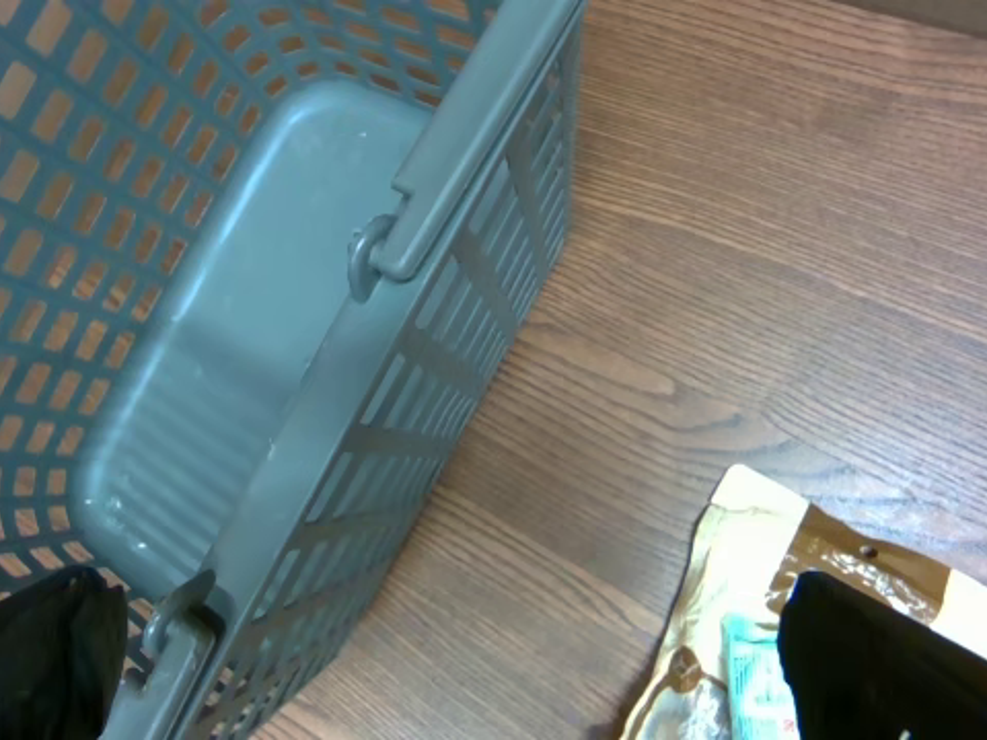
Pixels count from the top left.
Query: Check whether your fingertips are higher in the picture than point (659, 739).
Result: Yes.
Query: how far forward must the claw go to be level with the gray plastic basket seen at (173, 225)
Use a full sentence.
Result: In the gripper's forward direction, the gap from the tips to the gray plastic basket seen at (173, 225) measures 36.4 centimetres.
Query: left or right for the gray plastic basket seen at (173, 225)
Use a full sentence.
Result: With respect to the fingers, the gray plastic basket seen at (173, 225) is located on the left.
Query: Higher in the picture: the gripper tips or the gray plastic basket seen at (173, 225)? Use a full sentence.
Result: In the picture, the gray plastic basket seen at (173, 225) appears higher than the gripper tips.
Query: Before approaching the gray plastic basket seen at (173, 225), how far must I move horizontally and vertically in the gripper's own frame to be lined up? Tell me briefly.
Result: Move 17.2 centimetres left and 3.4 centimetres down.
